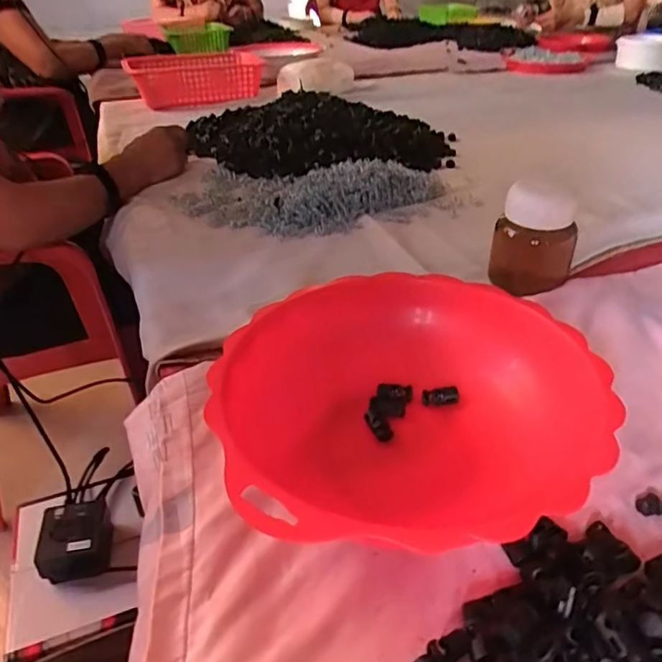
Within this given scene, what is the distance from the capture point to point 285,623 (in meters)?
0.299

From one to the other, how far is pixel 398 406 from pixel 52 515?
485mm

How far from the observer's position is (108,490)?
77.7cm

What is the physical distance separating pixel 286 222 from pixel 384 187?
144 millimetres

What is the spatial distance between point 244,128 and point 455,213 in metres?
0.400

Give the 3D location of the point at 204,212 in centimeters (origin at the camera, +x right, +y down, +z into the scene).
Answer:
(-16.7, -15.6, 73.6)

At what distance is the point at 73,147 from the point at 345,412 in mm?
1546

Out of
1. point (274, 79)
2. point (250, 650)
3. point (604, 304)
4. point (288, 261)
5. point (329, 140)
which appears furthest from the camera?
point (274, 79)

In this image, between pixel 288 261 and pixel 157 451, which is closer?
pixel 157 451

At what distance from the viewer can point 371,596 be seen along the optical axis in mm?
309

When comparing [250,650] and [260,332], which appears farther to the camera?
[260,332]

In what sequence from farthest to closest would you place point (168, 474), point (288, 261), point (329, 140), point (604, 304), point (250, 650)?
point (329, 140)
point (288, 261)
point (604, 304)
point (168, 474)
point (250, 650)

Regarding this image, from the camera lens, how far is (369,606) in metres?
0.304

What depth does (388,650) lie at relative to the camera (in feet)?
0.923

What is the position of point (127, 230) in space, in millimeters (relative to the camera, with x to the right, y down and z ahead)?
(-263, -129, 722)

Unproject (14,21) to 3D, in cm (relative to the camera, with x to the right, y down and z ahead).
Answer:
(-68.6, -66.9, 121.0)

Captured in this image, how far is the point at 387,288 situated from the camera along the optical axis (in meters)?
0.439

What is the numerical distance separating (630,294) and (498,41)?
6.014 feet

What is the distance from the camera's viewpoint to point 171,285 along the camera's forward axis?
596 millimetres

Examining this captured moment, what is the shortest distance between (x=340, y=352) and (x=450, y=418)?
96 millimetres

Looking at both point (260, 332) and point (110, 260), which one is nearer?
point (260, 332)

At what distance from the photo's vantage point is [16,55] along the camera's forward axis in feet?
4.353

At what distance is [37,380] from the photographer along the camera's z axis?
833 millimetres
